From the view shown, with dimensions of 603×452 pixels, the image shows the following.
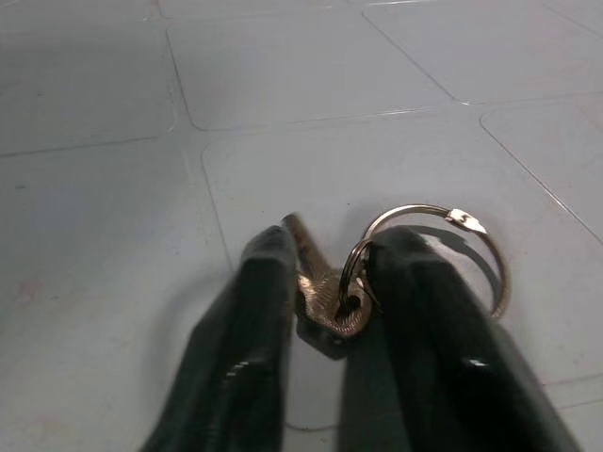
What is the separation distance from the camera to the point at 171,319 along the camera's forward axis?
93 mm

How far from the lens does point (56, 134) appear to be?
14.0 cm

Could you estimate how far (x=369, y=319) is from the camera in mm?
104

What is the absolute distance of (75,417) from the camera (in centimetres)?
7.9

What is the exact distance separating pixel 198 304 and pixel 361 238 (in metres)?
0.046

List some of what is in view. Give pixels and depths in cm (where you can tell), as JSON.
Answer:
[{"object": "keys", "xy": [330, 299], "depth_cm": 10.1}, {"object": "key ring", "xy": [443, 247]}]

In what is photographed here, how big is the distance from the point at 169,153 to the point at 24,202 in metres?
0.046

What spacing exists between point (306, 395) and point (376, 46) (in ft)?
0.536

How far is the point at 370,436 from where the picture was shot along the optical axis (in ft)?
0.256

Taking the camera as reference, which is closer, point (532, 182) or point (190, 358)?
point (190, 358)

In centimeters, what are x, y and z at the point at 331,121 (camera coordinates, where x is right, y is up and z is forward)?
(1.2, 3.8, 14.6)

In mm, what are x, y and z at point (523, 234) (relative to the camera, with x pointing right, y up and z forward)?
(65, -4, 112)

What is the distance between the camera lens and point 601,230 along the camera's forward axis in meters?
0.114

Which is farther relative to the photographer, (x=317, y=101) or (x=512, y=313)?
(x=317, y=101)

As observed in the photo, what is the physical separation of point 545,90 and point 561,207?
2.76 inches

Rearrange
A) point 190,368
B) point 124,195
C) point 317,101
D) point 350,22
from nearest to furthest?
1. point 190,368
2. point 124,195
3. point 317,101
4. point 350,22

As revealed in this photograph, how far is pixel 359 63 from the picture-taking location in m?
0.174

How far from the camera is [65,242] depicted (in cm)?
10.8
